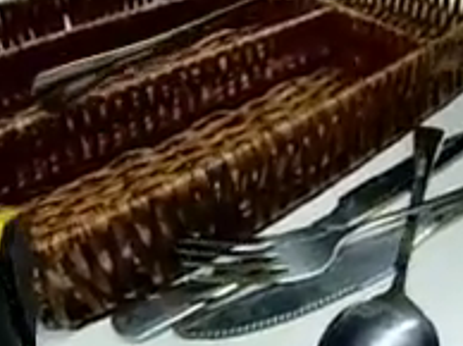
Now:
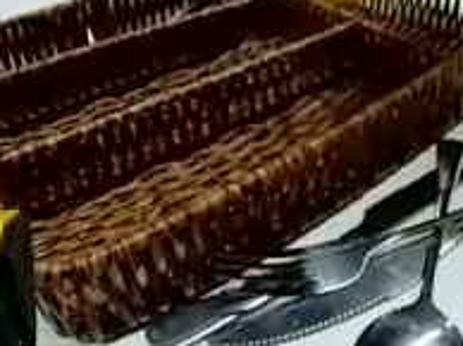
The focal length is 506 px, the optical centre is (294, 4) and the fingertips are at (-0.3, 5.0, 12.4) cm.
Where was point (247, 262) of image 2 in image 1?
[217, 249]
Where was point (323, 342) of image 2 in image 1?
[291, 332]
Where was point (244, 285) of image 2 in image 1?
[214, 272]
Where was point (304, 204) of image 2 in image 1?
[274, 190]
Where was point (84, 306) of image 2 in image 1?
[49, 291]
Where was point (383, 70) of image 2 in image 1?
[361, 57]
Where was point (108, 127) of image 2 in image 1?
[79, 112]
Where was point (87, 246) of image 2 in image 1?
[55, 232]
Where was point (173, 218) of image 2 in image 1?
[135, 202]
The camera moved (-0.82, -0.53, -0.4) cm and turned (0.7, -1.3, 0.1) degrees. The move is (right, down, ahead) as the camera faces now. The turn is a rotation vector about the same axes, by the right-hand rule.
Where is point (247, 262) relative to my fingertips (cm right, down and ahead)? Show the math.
Same point in image 1: (217, 249)
Lens distortion: too large to triangulate
Depth by eye ~ 20.2 cm
Right of the camera ~ -2.1 cm
Down from the camera ~ 11.4 cm
Offset = (right, down, depth) - fingertips = (-2.1, 11.4, 20.2) - (-0.3, 5.0, 12.4) = (-1.8, 6.4, 7.8) cm
Would closing now pinch that exact spot? no
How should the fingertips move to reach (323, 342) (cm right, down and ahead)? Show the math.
Same point in image 1: (291, 332)
Lens distortion: too large to triangulate
Depth by eye ~ 17.3 cm
Right of the camera ~ 1.2 cm
Down from the camera ~ 13.8 cm
Offset = (right, down, depth) - fingertips = (1.2, 13.8, 17.3) - (-0.3, 5.0, 12.4) = (1.5, 8.8, 4.9) cm
Would closing now pinch that exact spot? no
